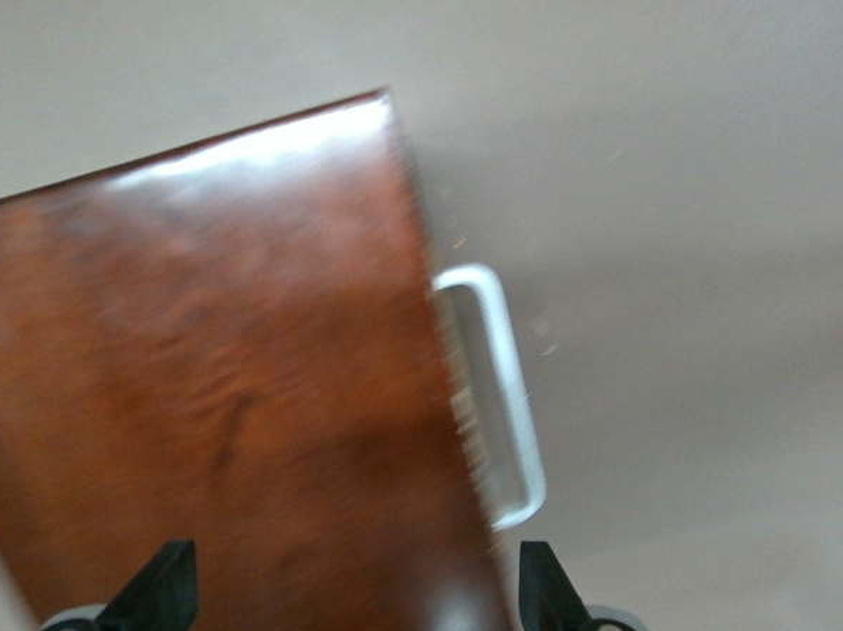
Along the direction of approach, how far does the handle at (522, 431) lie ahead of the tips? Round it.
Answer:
33 centimeters
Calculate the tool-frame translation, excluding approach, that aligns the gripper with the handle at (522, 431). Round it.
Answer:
13 centimeters right and 4 centimeters down
